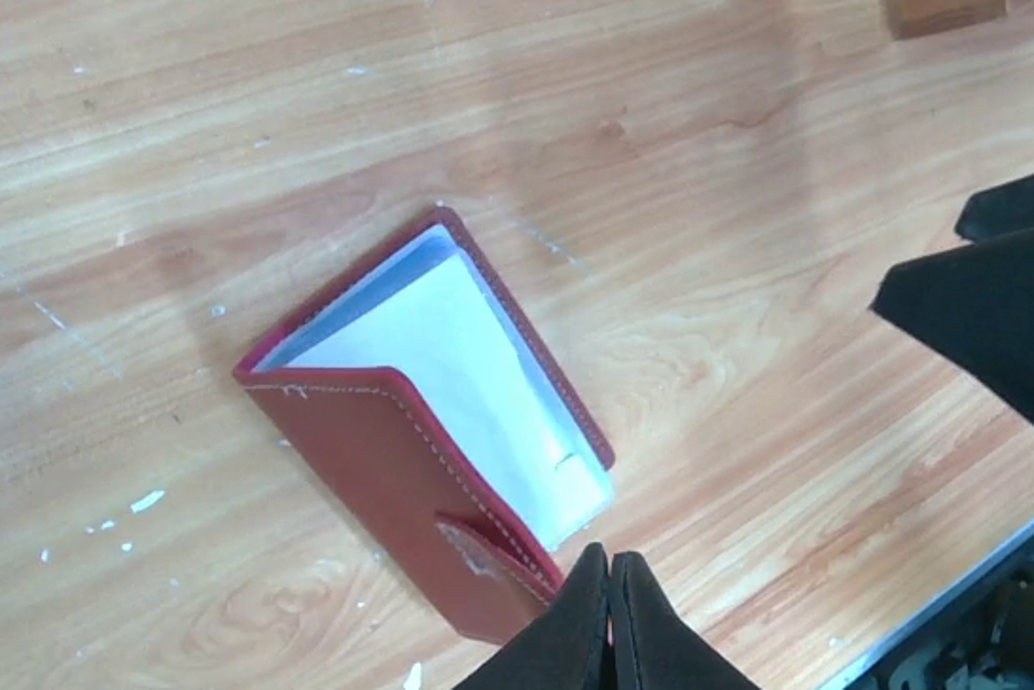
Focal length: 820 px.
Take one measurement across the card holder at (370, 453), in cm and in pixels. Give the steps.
True span: about 10.4 cm
Edges: (334, 283), (558, 547)
Span in pixels = sqrt((558 - 334)^2 + (547 - 283)^2) = 346 px
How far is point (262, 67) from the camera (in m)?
0.208
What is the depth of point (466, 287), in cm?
23.0
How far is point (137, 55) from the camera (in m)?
0.194
